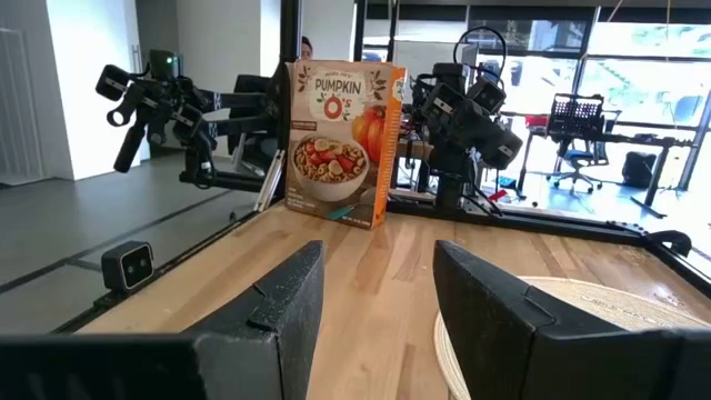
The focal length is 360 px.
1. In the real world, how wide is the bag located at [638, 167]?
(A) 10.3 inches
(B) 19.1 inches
A
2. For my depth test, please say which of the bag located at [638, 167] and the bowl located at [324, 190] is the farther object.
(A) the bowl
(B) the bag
B
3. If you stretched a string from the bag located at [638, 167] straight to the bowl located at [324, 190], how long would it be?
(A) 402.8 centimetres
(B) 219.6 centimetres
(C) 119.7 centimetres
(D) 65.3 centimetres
A
